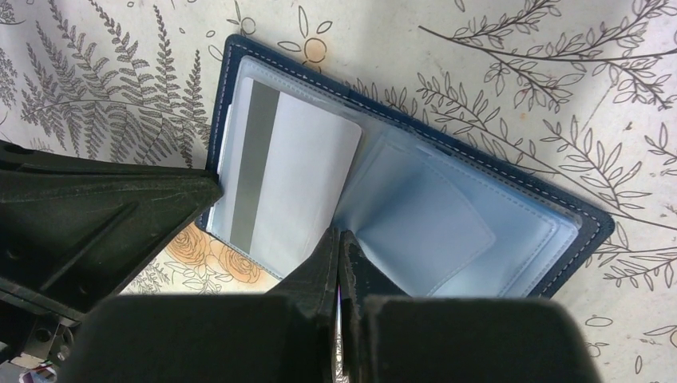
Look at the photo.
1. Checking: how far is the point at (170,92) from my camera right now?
~16.8 centimetres
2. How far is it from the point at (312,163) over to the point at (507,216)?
~7.9 centimetres
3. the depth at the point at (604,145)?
~10.9 centimetres
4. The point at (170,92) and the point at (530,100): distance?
~15.7 centimetres
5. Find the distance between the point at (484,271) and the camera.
~13.5 centimetres
